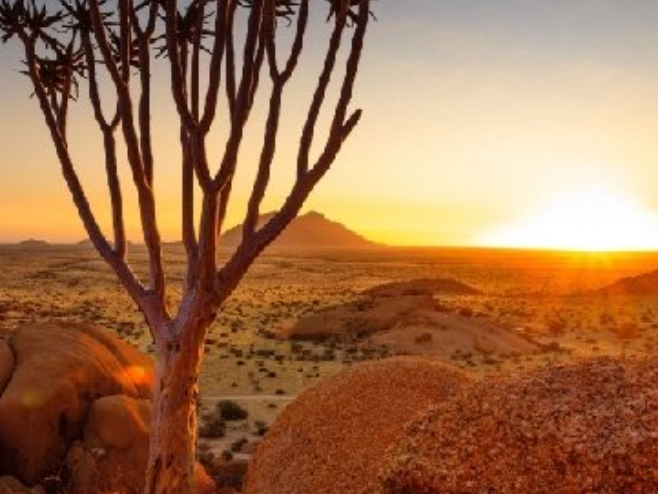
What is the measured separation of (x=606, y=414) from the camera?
3345mm

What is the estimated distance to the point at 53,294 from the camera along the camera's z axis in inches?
2898

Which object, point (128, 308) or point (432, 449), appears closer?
point (432, 449)

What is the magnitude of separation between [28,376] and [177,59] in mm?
9297

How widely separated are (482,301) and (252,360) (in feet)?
101

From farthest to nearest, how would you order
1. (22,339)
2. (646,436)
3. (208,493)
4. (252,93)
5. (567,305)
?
(567,305) > (22,339) > (208,493) > (252,93) > (646,436)

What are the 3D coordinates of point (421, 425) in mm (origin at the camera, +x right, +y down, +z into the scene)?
(463, 888, 3794)

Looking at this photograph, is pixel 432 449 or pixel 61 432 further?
pixel 61 432

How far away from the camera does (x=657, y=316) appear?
46875 mm

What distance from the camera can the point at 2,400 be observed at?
580 inches

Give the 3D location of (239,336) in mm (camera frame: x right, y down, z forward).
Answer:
(-4475, 4569, 39767)

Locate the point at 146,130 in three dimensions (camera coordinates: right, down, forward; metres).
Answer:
(-1.92, -1.23, 8.55)

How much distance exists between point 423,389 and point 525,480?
19.4 ft

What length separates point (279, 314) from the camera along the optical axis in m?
53.0

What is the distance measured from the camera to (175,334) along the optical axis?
26.5 feet

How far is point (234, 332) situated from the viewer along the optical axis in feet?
136

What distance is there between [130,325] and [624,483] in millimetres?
46412

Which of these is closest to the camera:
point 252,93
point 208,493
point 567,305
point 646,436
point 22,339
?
point 646,436

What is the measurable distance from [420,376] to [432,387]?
205 millimetres

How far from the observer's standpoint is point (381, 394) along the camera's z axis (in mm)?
9094

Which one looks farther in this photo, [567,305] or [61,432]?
[567,305]

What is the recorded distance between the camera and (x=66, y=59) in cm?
932

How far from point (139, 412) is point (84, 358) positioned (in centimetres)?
200
